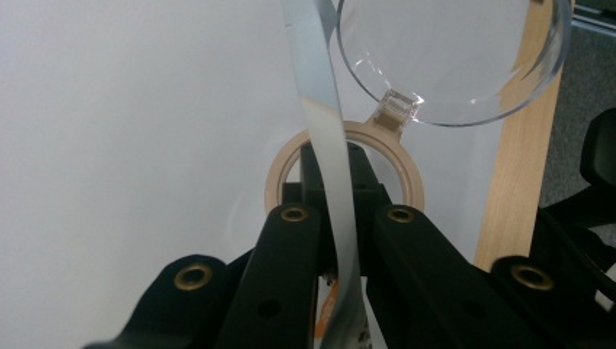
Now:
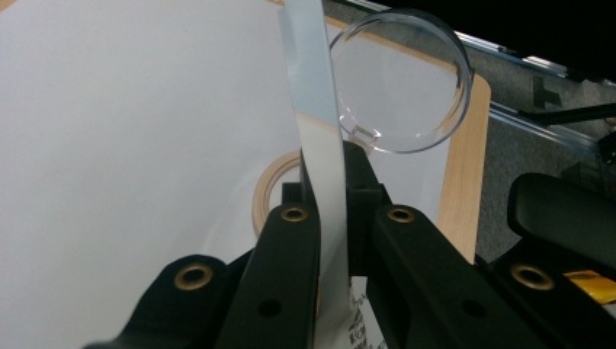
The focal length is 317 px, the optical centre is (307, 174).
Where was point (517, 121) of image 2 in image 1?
[601, 25]
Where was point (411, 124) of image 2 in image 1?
[464, 87]
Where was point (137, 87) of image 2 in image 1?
[141, 49]
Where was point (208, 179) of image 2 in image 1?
[227, 149]
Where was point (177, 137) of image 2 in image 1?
[190, 103]
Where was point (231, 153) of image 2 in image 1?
[250, 117]
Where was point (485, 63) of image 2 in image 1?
out of view
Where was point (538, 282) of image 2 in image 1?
on the gripper
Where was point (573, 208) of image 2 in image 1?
out of view
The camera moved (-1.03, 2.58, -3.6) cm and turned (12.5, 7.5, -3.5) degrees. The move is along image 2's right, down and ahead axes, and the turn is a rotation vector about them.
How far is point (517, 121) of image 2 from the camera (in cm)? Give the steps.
In image 1: (601, 25)
Lens distortion: small
Without the rotation = (601, 25) rotated by (-12.5, -7.5, 3.5) degrees = (522, 127)
Shift in y = 127 - 121 = 6 px, too small to triangulate
Depth ≈ 122.2 cm
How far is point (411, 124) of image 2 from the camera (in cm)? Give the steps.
In image 1: (464, 87)
Lens distortion: small
Without the rotation = (464, 87) rotated by (-12.5, -7.5, 3.5) degrees = (414, 169)
Shift in y = 169 - 124 = 45 px
Pixels from centre = 169 - 174 = -5 px
Depth = (focal length * move down - pixels from centre * move ahead) / shift = (317 * 2.58 - (-5) * (-3.6)) / 45 = (817.86 - 18) / 45 = 799.86 / 45 = 17.8 cm
